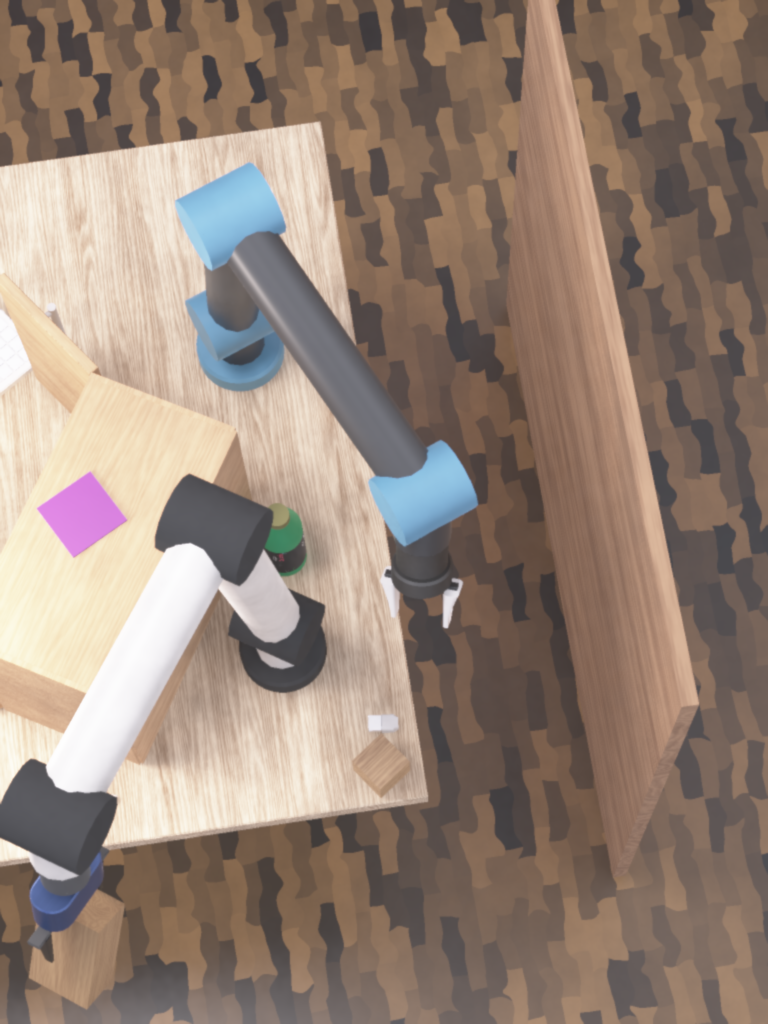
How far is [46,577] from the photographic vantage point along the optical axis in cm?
254.4

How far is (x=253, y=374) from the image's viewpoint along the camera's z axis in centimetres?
291.8

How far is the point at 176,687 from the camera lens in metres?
2.798

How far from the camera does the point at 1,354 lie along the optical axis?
295.5 centimetres

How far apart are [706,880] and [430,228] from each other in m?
1.197

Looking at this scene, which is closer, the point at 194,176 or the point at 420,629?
the point at 194,176

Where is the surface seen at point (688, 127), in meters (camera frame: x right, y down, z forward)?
(0.529, -0.668, 3.869)

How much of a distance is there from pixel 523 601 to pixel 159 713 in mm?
968

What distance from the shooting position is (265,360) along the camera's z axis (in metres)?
2.924

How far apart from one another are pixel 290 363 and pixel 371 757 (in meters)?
0.562

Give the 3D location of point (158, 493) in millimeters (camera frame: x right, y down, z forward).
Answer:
(-261, -21, 2576)

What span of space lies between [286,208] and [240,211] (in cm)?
58.7

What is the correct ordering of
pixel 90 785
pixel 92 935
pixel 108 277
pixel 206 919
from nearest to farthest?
pixel 90 785, pixel 92 935, pixel 108 277, pixel 206 919

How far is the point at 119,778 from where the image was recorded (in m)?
2.771

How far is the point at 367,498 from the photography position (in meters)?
2.892

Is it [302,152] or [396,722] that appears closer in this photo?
[396,722]

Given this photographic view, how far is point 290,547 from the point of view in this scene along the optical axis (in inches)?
108.73
